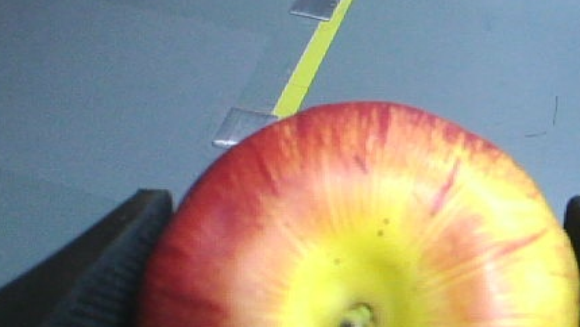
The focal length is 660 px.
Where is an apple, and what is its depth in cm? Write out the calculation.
Position in the image: (363, 264)
Edge pixels: (149, 261), (575, 261)
Size in the image = 575 − 149 = 426 px
Physical size ≈ 6.8 cm
Distance = focal length × physical size ÷ size in the image = 660 × 6.8 ÷ 426 = 10.5 cm
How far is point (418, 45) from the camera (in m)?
1.672
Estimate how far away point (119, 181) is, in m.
1.450
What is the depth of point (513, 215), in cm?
10.6
